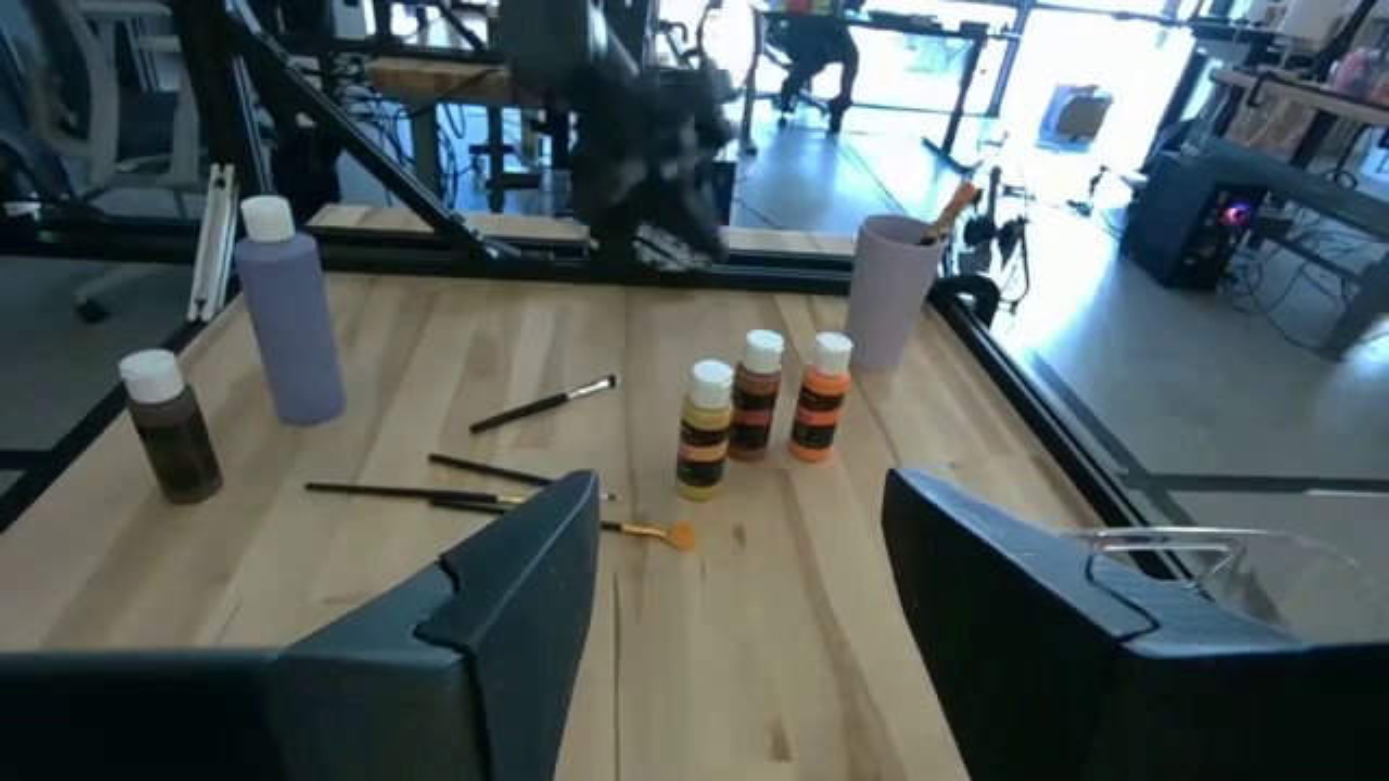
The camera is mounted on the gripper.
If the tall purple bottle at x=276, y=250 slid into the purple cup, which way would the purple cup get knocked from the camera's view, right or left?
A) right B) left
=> A
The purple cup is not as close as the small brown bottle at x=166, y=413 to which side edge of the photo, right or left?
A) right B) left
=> B
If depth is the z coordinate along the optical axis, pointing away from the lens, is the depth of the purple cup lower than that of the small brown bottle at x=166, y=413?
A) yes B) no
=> B
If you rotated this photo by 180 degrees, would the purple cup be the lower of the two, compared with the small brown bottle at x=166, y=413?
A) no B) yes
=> B
